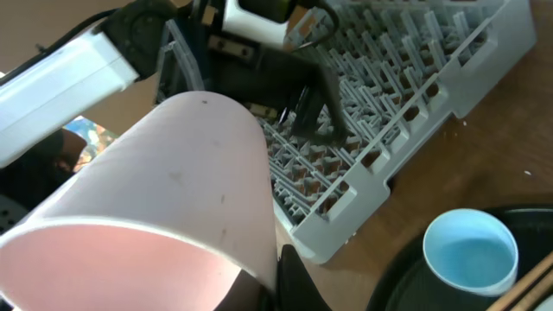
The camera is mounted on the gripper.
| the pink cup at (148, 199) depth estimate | 0.06 m |
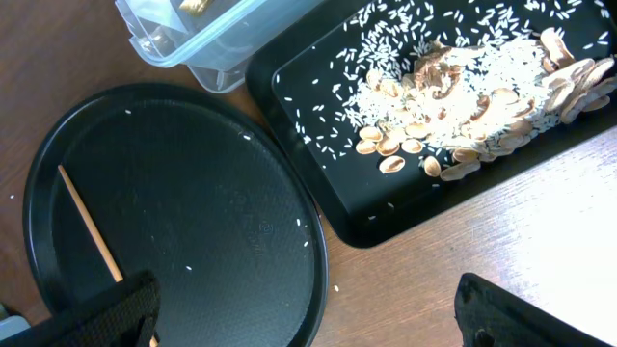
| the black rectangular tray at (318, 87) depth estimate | 0.29 m |
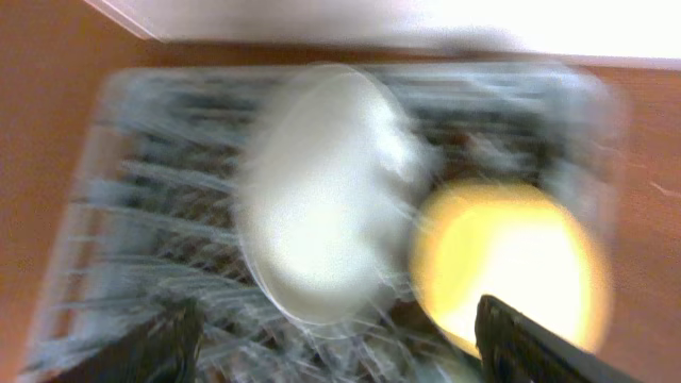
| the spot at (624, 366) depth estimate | 0.26 m |
